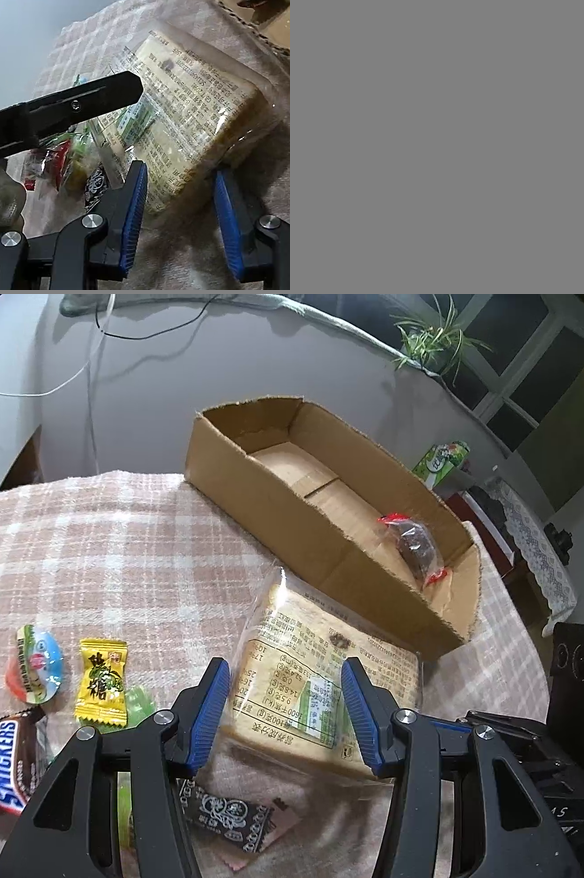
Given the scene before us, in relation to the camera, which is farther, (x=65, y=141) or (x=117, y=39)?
(x=117, y=39)

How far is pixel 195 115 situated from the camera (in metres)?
0.12

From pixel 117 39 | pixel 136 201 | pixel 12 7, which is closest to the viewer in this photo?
pixel 136 201

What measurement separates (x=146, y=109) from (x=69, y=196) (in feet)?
0.46

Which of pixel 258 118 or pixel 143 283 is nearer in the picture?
pixel 258 118

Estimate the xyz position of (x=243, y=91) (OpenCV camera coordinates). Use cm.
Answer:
(4.2, -2.3, 11.0)

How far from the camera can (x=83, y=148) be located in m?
0.25

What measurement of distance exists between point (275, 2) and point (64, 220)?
0.25 m

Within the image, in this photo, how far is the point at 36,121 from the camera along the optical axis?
4.37 inches

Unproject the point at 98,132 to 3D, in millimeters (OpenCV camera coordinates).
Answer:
(-32, -8, 184)

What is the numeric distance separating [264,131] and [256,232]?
0.180ft

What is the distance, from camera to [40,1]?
0.46 m

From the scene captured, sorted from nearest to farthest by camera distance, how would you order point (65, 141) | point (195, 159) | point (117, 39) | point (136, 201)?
1. point (136, 201)
2. point (195, 159)
3. point (65, 141)
4. point (117, 39)

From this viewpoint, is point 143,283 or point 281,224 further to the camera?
point 143,283

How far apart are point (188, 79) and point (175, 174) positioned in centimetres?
5.0

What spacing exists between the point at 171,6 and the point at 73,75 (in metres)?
0.17

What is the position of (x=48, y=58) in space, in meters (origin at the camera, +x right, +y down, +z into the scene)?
(-0.184, -0.155, 0.466)

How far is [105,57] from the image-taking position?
0.30m

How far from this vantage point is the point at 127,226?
84 millimetres

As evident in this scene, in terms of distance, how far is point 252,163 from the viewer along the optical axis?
13.6 cm

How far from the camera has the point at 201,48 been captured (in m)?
0.14

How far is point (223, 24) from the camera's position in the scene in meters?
0.18

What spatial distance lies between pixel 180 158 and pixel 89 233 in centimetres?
6.1
